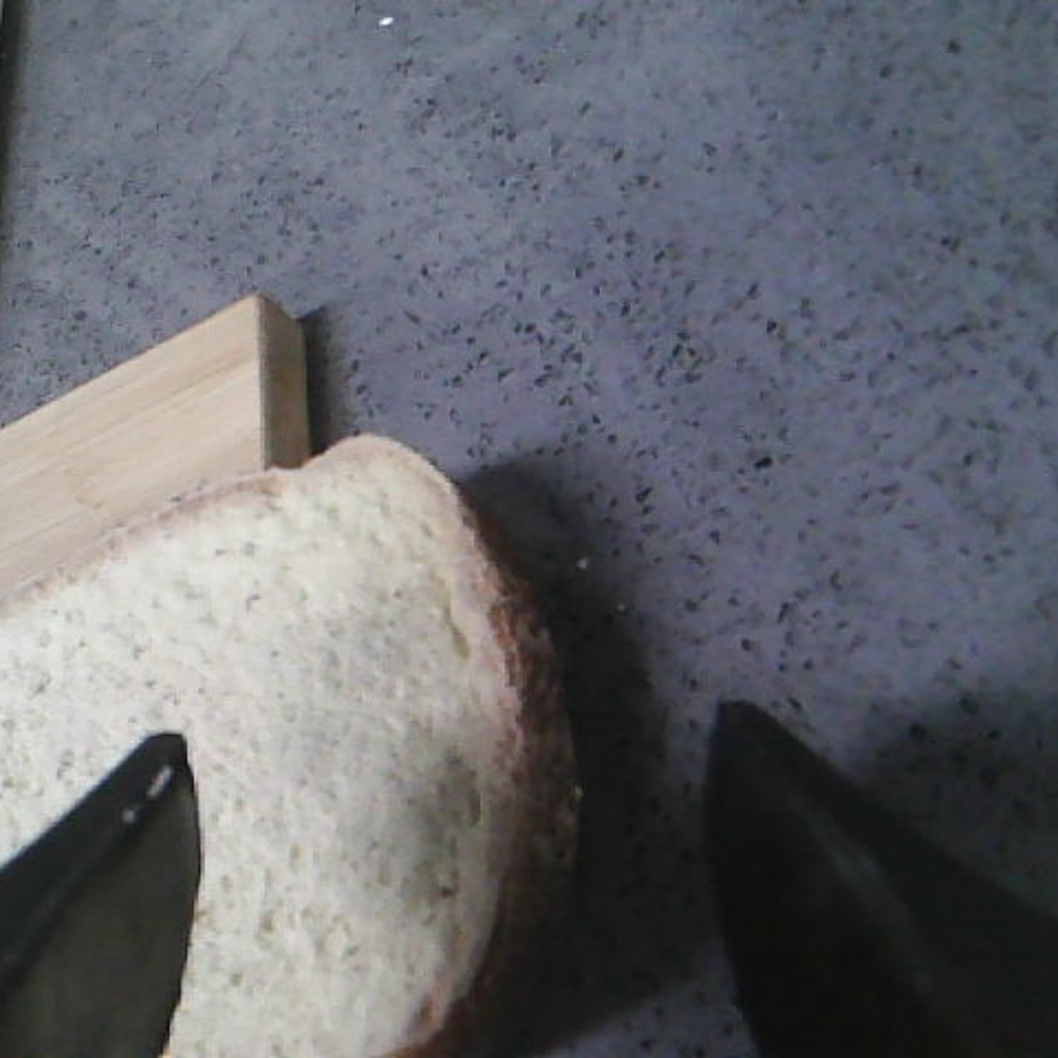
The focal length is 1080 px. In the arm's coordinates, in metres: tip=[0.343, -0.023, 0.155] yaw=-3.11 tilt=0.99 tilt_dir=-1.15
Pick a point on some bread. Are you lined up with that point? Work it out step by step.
Bread: pixel (320, 618)
Going straight down, the gripper lands at: (592, 856)
Error right in the picture ≈ -0.037 m
Error up in the picture ≈ 0.038 m
Picture right, in the arm's axes = (cos(yaw), sin(yaw)) = (cos(-3.11), sin(-3.11)) = (-1.000, -0.032)
Picture up, in the arm's axes = (-sin(yaw), cos(yaw)) = (0.032, -1.000)
Move = error right × picture right + error up × picture up = -0.037 × (-1.000, -0.032) + 0.038 × (0.032, -1.000) = (0.038, -0.037) m
New position = tip + move = (0.343, -0.023) + (0.038, -0.037) = (0.381, -0.060) m
Distance to move = √(0.038² + (-0.037)²) = 0.053 m
Lined up (within 0.02 m)? 0.053 ≥ 0.02, so no
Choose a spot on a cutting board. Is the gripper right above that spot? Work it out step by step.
Cutting board: pixel (208, 406)
Going straight down, the gripper lands at: (592, 856)
Error right in the picture ≈ -0.083 m
Error up in the picture ≈ 0.105 m
Picture right, in the arm's axes = (cos(yaw), sin(yaw)) = (cos(-3.11), sin(-3.11)) = (-1.000, -0.032)
Picture up, in the arm's axes = (-sin(yaw), cos(yaw)) = (0.032, -1.000)
Move = error right × picture right + error up × picture up = -0.083 × (-1.000, -0.032) + 0.105 × (0.032, -1.000) = (0.086, -0.102) m
New position = tip + move = (0.343, -0.023) + (0.086, -0.102) = (0.429, -0.125) m
Distance to move = √(0.086² + (-0.102)²) = 0.133 m
Lined up (within 0.02 m)? 0.133 ≥ 0.02, so no
